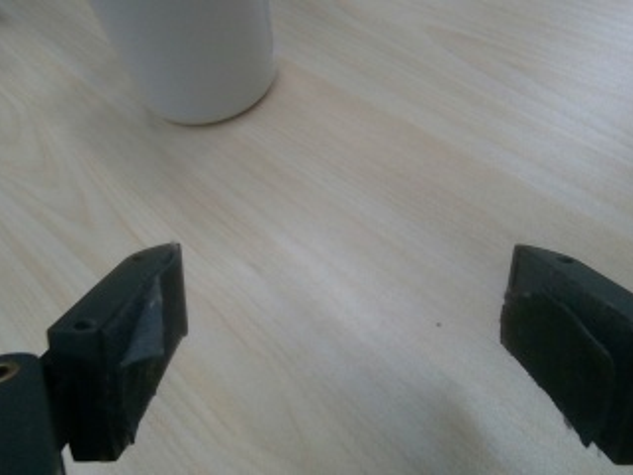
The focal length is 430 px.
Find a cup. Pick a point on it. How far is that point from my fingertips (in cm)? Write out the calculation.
Where the fingertips would meet: at (337, 262), depth ≈ 11.2 cm
Cup: at (192, 44), depth ≈ 16.5 cm
Ahead = object depth - fingertip depth = 16.5 - 11.2 = 5.3 cm
Right of the fingertips ≈ -5.2 cm
Down from the fingertips ≈ -8.1 cm
Distance = sqrt(ahead^2 + right^2 + down^2) = sqrt(5.3^2 + (-5.2)^2 + (-8.1)^2) = 11.0 cm
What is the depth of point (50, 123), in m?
0.221
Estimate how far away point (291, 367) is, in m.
0.138
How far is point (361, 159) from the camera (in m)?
0.183
